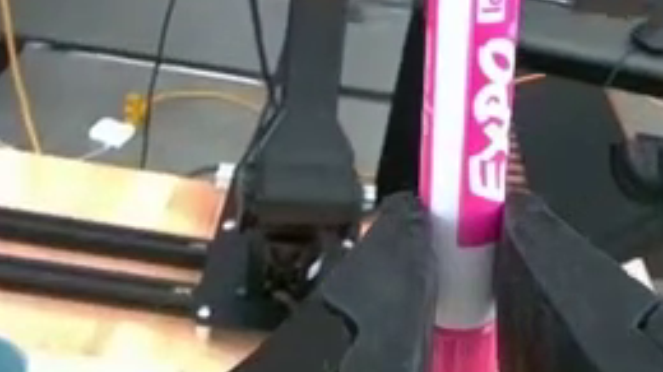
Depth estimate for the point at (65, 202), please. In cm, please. 73.9 cm
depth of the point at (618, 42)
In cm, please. 104.9 cm
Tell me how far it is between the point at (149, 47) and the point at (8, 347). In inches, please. 82.1 in
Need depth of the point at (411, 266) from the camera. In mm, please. 83 mm
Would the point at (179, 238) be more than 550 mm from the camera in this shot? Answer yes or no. yes
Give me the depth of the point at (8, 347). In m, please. 0.519 m
